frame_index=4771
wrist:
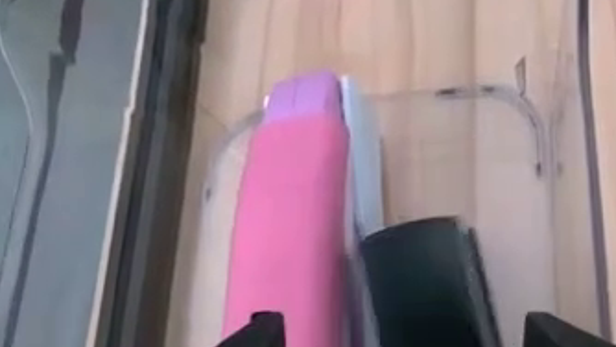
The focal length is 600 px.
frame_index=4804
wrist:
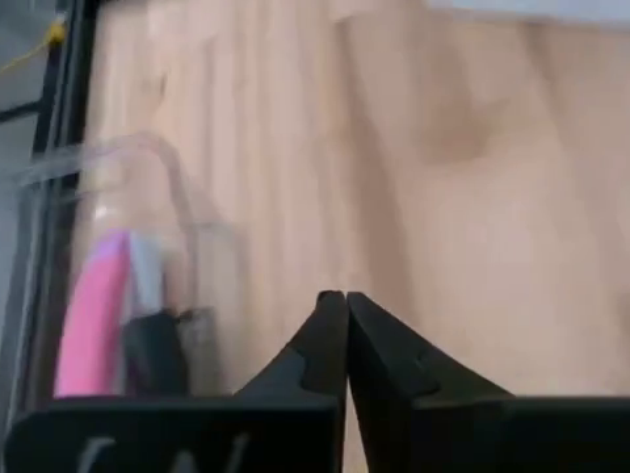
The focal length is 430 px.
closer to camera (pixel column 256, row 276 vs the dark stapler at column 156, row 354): The dark stapler at column 156, row 354
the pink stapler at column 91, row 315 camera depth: 26 cm
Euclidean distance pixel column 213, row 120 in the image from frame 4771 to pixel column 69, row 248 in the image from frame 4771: 8 cm
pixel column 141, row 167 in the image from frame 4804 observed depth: 37 cm
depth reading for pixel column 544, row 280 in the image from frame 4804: 26 cm
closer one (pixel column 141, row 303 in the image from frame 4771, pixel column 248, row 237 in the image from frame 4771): Pixel column 248, row 237 in the image from frame 4771
